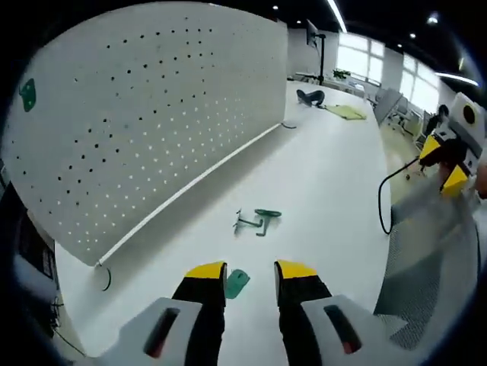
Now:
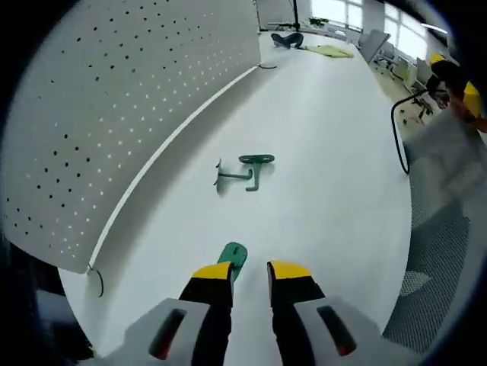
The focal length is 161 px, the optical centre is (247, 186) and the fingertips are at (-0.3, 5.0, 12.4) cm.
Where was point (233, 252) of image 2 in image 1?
[238, 276]
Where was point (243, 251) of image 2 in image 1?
[245, 277]
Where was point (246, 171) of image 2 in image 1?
[258, 220]
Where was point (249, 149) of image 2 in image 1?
[264, 204]
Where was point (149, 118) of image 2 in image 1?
[186, 155]
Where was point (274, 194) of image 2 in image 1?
[277, 242]
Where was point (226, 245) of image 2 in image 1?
[232, 271]
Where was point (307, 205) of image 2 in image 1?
[299, 253]
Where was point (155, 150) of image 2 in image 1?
[184, 182]
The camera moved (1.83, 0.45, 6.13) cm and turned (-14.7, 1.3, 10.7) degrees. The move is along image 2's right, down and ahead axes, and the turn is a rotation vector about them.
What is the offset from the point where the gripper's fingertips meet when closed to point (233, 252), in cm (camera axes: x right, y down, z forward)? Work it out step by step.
Same point in image 1: (238, 276)
Lens distortion: too large to triangulate
Depth: about 14.9 cm
Right of the camera: about -1.3 cm
Down from the camera: about 6.4 cm
Offset = (right, down, depth) - fingertips = (-1.3, 6.4, 14.9) - (-0.3, 5.0, 12.4) = (-1.0, 1.4, 2.5) cm
Would the fingertips close on that exact spot? no
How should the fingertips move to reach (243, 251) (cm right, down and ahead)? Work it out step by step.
Same point in image 1: (245, 277)
Lens distortion: too large to triangulate
Depth: about 15.2 cm
Right of the camera: about -0.4 cm
Down from the camera: about 6.4 cm
Offset = (right, down, depth) - fingertips = (-0.4, 6.4, 15.2) - (-0.3, 5.0, 12.4) = (-0.1, 1.4, 2.8) cm
Would the fingertips close on that exact spot? no
